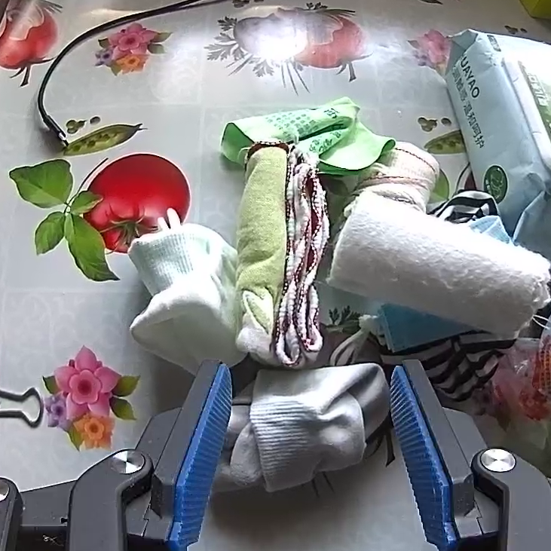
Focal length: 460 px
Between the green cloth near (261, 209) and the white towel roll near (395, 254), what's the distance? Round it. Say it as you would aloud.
Seven centimetres
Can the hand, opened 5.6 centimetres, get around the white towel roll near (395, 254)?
Yep
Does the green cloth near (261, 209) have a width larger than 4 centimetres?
Nope
